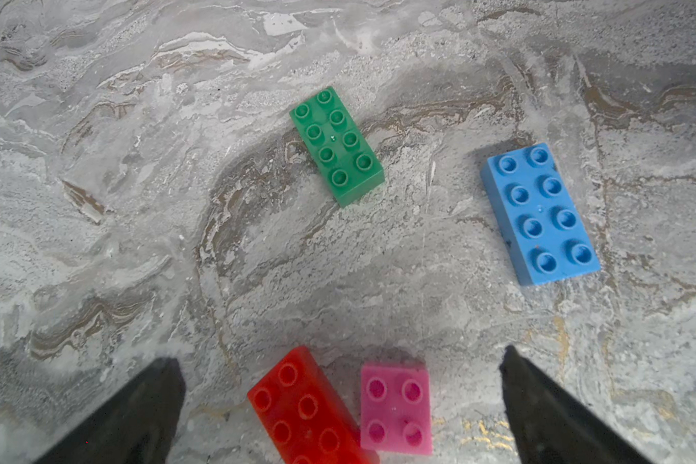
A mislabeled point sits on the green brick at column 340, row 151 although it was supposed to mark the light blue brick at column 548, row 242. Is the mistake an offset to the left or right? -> left
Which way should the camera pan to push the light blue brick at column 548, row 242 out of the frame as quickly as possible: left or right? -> left
